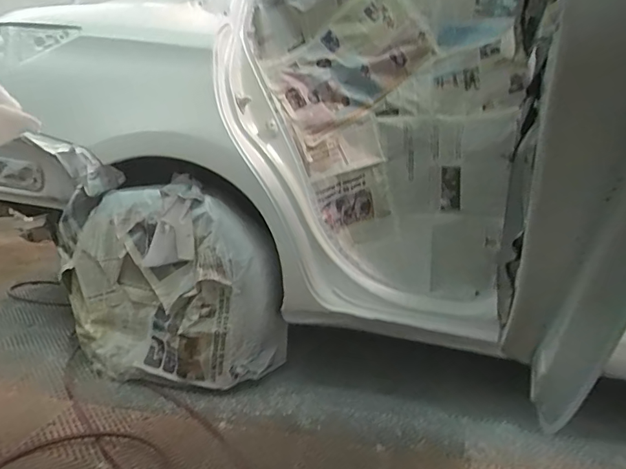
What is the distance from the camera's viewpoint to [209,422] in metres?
1.065

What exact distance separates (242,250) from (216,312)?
180mm

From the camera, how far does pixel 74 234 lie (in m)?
1.194

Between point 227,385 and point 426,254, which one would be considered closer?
point 227,385

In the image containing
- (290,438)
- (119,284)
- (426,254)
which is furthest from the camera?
(426,254)

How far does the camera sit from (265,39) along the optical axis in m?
1.273

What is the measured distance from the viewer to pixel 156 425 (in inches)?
40.50

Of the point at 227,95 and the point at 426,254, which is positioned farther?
the point at 426,254

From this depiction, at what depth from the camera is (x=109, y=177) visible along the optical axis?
46.47 inches

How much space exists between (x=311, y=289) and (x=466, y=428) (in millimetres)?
601

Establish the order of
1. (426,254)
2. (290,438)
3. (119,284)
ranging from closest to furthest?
1. (290,438)
2. (119,284)
3. (426,254)

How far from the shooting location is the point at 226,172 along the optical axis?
44.40 inches

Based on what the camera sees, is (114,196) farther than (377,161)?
No

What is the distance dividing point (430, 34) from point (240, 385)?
3.904ft

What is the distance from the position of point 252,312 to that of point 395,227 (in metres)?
0.513

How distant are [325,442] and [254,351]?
0.312 m

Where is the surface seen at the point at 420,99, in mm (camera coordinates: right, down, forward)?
(320, -405, 1257)

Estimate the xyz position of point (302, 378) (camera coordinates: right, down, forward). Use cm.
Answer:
(-3.1, 44.4, 129.2)

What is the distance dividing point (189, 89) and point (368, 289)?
2.461 ft

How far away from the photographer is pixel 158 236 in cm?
114.4

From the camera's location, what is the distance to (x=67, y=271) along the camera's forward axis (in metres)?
1.199

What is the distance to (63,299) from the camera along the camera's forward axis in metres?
1.593

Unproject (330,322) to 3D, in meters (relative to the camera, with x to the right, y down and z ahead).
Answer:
(0.049, 0.254, 1.210)
